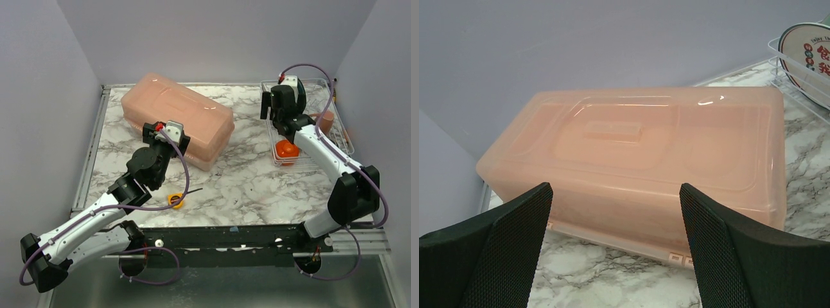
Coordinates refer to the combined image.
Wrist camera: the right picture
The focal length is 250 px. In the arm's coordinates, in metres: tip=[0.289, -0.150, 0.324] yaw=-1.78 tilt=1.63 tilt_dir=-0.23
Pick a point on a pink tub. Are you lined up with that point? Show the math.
Pink tub: pixel (637, 154)
Going straight down, the gripper lands at: (650, 256)
Error right in the picture ≈ -0.007 m
Error up in the picture ≈ 0.121 m
Picture right, in the arm's axes = (cos(yaw), sin(yaw)) = (cos(-1.78), sin(-1.78)) = (-0.208, -0.978)
Picture up, in the arm's axes = (-sin(yaw), cos(yaw)) = (0.978, -0.208)
Move = error right · picture right + error up · picture up = -0.007 · (-0.208, -0.978) + 0.121 · (0.978, -0.208) = (0.120, -0.018) m
Goal = tip + move = (0.289, -0.150) + (0.120, -0.018) = (0.409, -0.168) m
Distance to move = √(0.120² + (-0.018)²) = 0.121 m
Lined up (within 0.02 m)? 0.121 ≥ 0.02, so no
